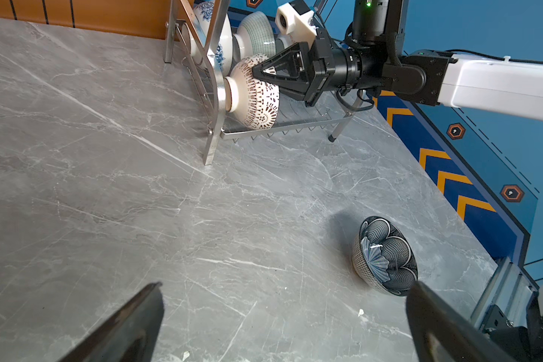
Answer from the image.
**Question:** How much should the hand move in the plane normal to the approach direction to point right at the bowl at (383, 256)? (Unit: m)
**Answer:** right by 0.169 m, down by 0.261 m

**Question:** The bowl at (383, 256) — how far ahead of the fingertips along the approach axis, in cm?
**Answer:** 25.5 cm

